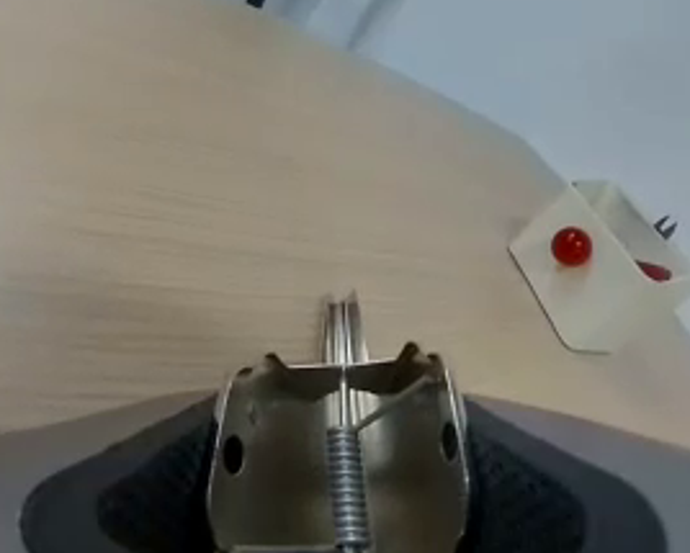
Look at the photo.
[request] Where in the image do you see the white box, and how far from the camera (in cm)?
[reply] <603, 263>, 27.0 cm
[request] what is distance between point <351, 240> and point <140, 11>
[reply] 30.3 cm
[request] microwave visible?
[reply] No
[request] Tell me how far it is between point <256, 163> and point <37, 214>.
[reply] 13.4 cm
